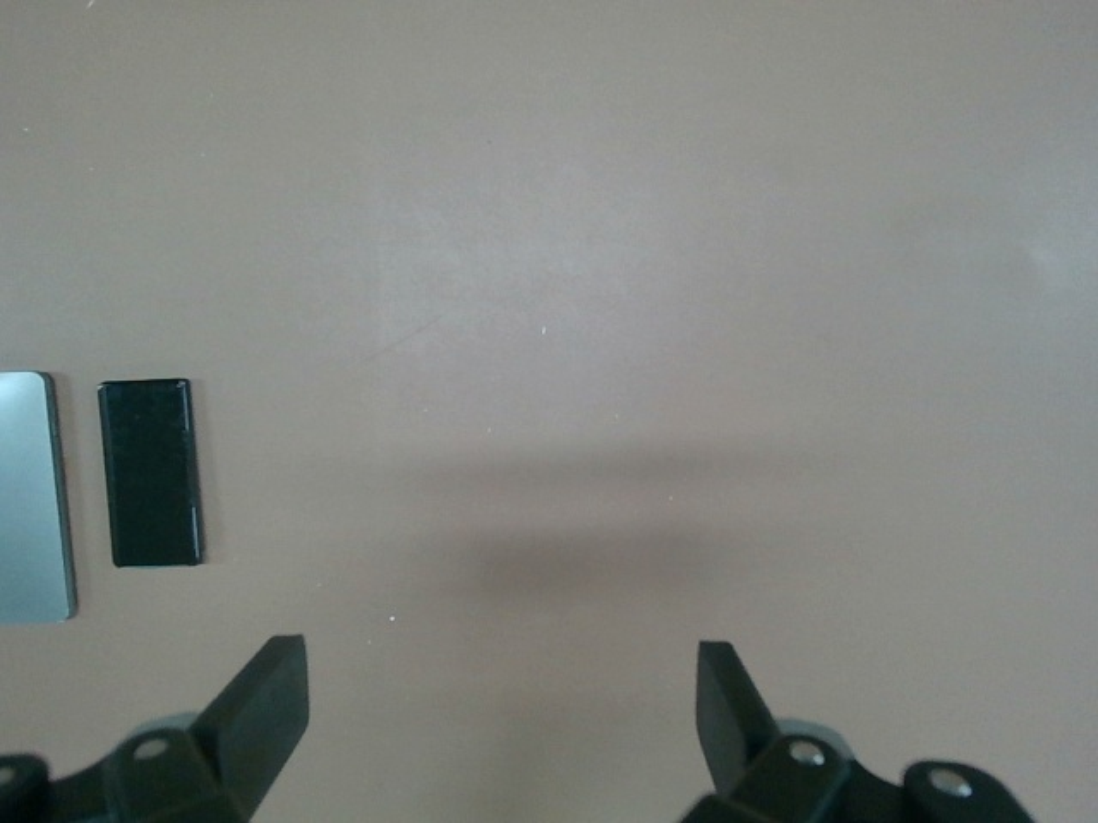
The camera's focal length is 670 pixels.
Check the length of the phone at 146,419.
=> I'd say 0.154 metres.
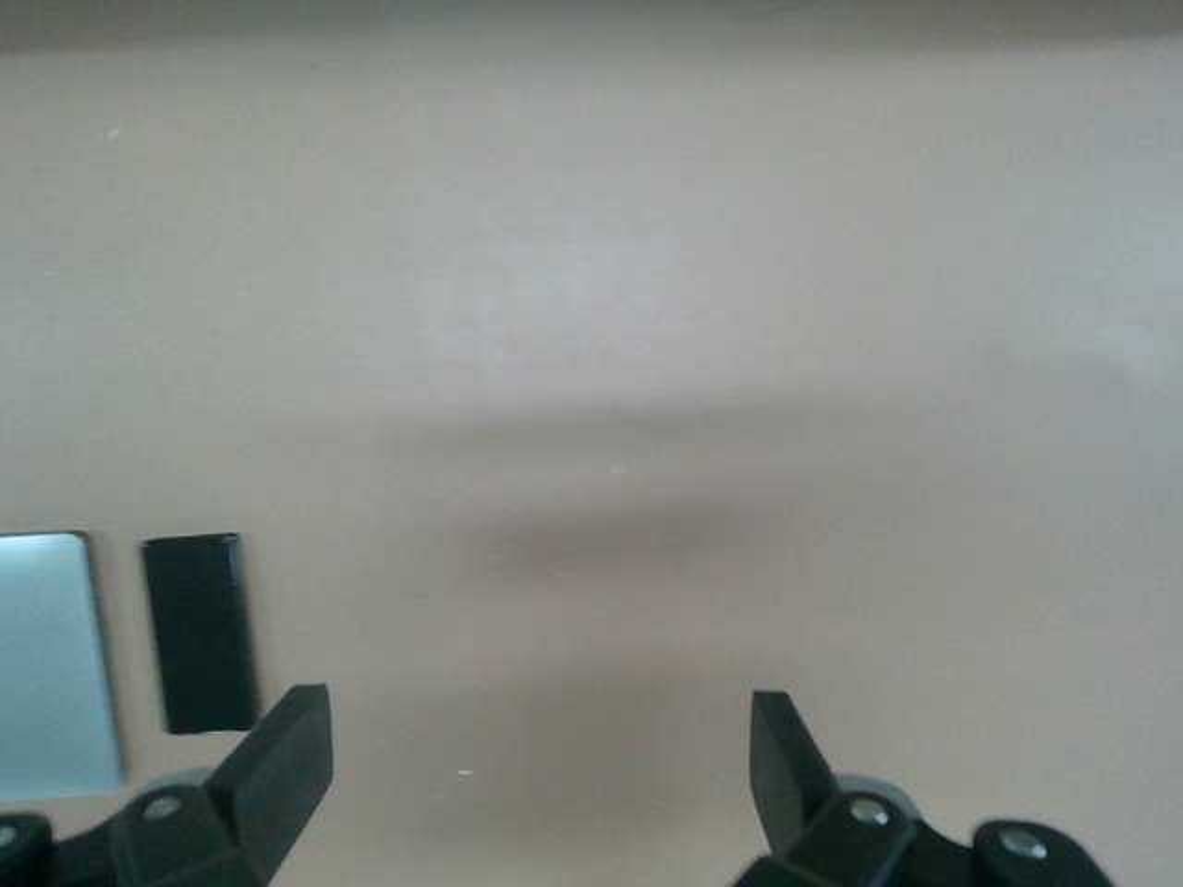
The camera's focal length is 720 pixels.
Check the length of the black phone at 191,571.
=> I'd say 0.158 metres.
